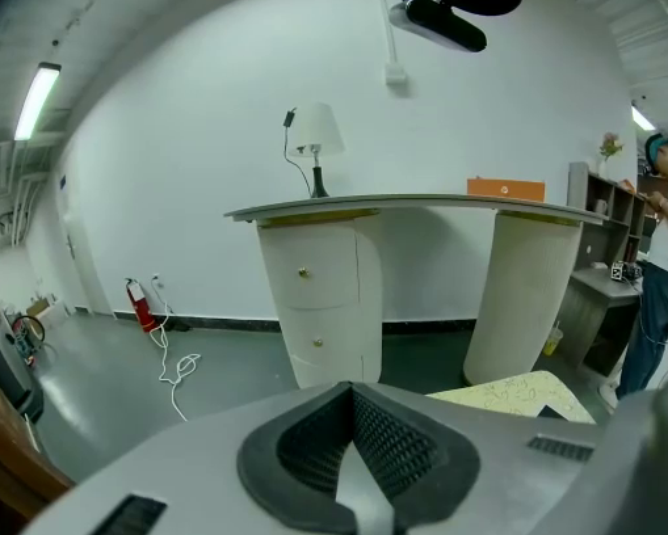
Looking at this photo, would you say the white curved counter near (326,306) is nearer to the camera than the surface at (319,418)? Answer: No
Which is nearer in depth, the surface at (268,430) or the surface at (452,394)? Answer: The surface at (268,430)
closest to cam between the surface at (285,359) and the lamp near (318,135)? Answer: The lamp near (318,135)
Find the distance between the surface at (456,299) and the camera. Answer: 0.967 metres
